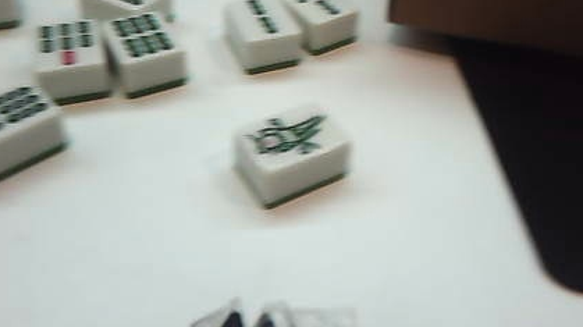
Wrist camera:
Q: The white-faced tile less wide than 100 mm?
(A) Yes
(B) No
A: (A)
